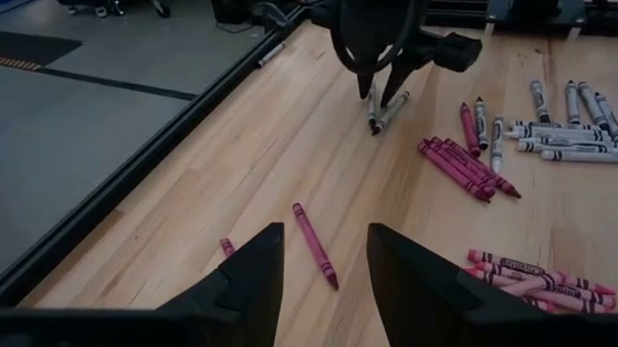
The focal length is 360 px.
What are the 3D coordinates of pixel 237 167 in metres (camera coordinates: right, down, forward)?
(-0.078, -0.006, 0.386)

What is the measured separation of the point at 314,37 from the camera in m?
0.607

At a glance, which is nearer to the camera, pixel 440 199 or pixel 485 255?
pixel 485 255

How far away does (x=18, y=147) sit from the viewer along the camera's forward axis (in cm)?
194.2

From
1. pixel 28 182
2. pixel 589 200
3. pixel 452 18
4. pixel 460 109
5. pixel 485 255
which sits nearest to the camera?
pixel 485 255

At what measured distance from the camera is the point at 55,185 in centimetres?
167.9

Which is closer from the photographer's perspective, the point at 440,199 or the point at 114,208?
the point at 440,199

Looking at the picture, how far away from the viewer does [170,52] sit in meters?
2.654

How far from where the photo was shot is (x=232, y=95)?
19.50 inches

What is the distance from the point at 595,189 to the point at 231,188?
33.2cm

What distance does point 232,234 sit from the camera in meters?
0.319

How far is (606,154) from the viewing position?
0.338m

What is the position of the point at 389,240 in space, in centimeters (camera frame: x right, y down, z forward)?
(2.0, 1.7, 9.2)

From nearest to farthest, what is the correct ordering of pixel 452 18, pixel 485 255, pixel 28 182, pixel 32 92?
pixel 485 255 → pixel 452 18 → pixel 28 182 → pixel 32 92

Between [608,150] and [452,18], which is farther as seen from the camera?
[452,18]

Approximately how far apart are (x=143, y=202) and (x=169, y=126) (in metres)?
0.109

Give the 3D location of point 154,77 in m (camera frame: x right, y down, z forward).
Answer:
(-1.052, -0.648, 2.393)

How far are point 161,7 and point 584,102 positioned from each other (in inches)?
139.29

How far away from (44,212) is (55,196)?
0.331 ft

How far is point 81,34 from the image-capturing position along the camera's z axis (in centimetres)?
312.2

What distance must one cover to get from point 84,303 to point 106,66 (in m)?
2.796

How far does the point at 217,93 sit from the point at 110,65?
2.602 metres

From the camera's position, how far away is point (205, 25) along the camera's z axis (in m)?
2.970
